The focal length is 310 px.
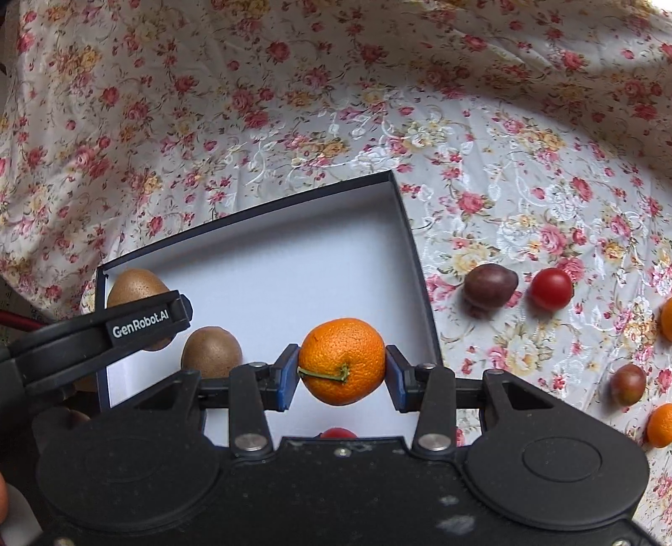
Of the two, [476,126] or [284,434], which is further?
[476,126]

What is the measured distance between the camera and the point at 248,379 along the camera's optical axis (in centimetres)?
8.4

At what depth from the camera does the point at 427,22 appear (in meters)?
0.23

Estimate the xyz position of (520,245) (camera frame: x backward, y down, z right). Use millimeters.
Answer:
(-232, -25, 146)

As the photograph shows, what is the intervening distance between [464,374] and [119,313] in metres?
0.22

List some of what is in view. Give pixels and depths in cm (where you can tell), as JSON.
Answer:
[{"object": "cherry tomato", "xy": [338, 433]}, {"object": "orange", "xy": [342, 361], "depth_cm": 12.0}, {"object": "dark plum", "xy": [489, 288], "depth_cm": 20.4}]

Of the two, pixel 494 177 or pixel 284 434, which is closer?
pixel 284 434

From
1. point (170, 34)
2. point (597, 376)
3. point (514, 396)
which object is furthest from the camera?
point (170, 34)

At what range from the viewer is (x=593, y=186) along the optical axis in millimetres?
230

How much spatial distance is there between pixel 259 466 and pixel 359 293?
0.20 meters

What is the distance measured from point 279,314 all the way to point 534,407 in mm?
212

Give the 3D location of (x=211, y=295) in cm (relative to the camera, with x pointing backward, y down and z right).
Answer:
(-27.0, 1.9, -12.3)

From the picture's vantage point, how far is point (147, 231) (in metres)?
0.32

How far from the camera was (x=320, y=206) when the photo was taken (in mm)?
249

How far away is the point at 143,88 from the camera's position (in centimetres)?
27.2

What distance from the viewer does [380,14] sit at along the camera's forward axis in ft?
0.82

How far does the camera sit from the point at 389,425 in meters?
0.21

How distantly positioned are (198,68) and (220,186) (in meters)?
0.15
